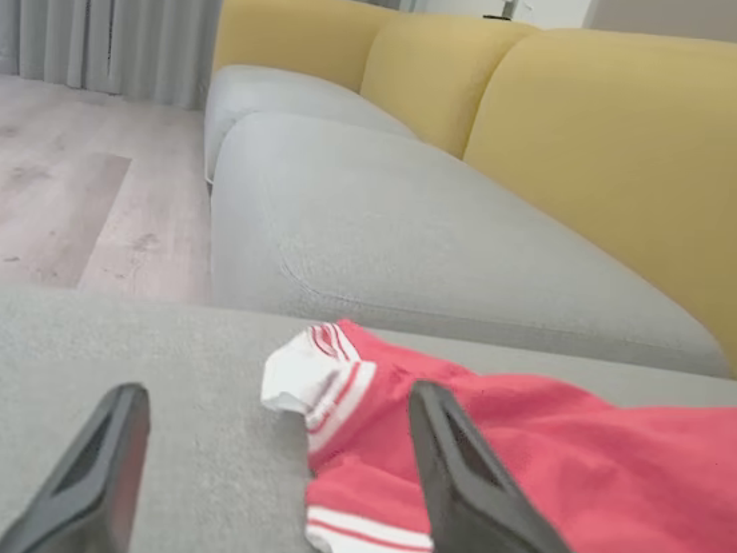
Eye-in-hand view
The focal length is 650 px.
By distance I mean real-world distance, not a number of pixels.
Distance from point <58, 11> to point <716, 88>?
Roughly 315.2 cm

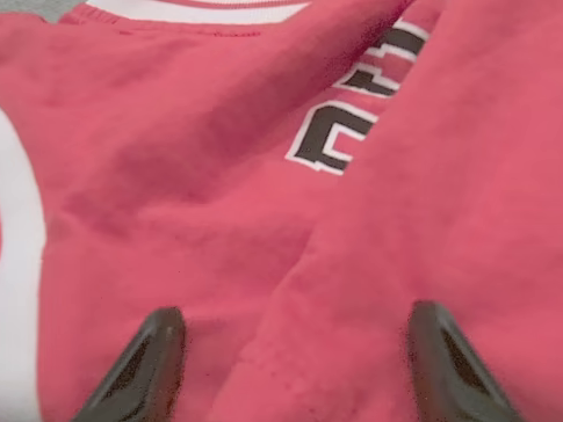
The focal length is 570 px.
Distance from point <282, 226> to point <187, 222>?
Roughly 2.1 cm

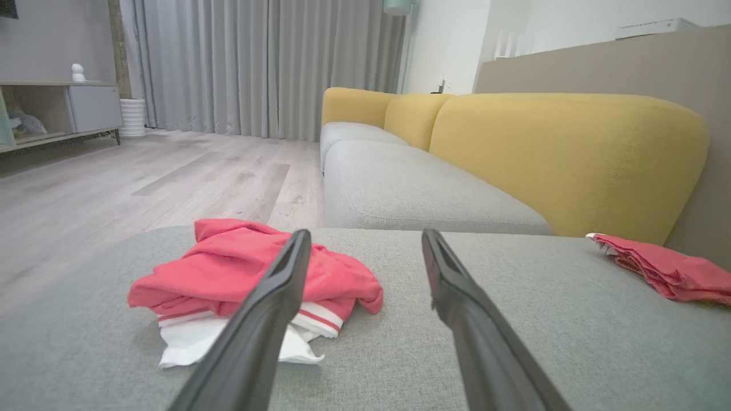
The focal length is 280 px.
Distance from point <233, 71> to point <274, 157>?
Roughly 144.9 cm

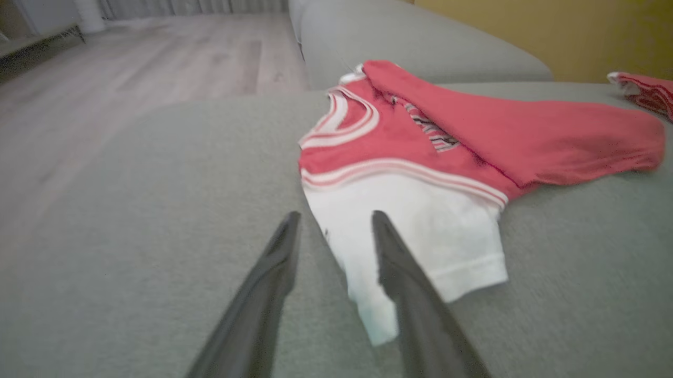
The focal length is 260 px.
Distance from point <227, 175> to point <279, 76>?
Roughly 138.2 cm

